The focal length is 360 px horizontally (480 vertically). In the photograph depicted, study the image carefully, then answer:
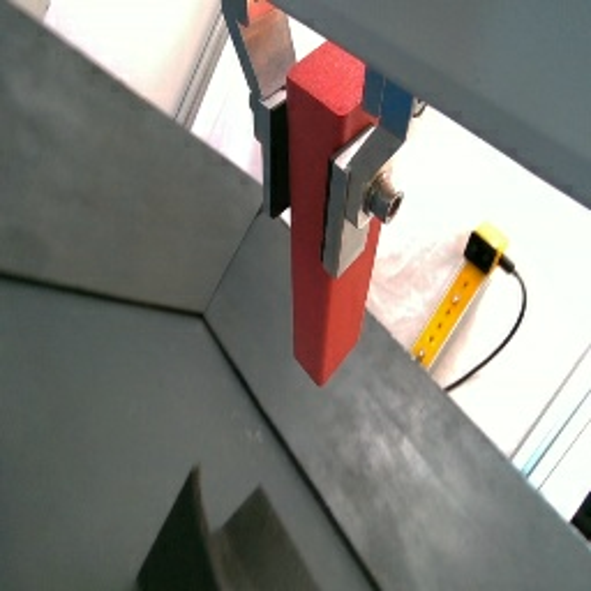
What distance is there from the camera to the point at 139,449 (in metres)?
0.307

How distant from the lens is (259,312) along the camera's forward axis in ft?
1.789

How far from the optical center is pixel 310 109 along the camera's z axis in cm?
11.1

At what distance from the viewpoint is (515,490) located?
414 millimetres

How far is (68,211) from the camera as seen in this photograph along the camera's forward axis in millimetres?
388

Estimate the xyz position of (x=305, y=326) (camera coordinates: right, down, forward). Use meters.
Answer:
(0.009, 0.011, 0.193)

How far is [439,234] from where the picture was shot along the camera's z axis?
58.3 cm

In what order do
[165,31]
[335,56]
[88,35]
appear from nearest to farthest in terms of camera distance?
[335,56] → [88,35] → [165,31]

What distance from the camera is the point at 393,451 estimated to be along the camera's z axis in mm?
438

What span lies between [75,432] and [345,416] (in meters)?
0.301

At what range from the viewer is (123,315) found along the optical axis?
429 mm

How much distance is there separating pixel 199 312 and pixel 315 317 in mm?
395

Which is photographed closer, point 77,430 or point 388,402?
point 77,430

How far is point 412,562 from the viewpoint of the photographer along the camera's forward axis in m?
0.378

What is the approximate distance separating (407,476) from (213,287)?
1.116ft

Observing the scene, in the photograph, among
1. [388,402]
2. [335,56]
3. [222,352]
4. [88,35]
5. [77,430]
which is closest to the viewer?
[335,56]

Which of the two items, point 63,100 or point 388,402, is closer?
point 63,100

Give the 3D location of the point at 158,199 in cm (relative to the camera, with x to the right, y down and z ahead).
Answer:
(-17.6, -9.9, 48.6)

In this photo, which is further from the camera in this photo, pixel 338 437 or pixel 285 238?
pixel 285 238

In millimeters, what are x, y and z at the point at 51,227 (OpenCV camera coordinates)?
(-247, -55, 373)

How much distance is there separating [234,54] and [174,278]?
59.8cm

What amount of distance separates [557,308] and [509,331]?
6.5 centimetres

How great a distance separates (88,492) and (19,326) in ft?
0.467
